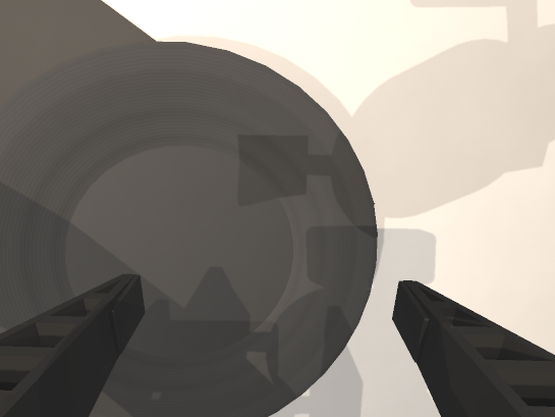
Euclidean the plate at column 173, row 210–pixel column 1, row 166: 8.7 cm
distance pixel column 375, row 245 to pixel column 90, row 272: 17.6 cm
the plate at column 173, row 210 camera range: 19.6 cm
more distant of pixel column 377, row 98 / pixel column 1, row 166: pixel column 377, row 98
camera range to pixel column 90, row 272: 19.1 cm
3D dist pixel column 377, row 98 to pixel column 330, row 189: 6.9 cm
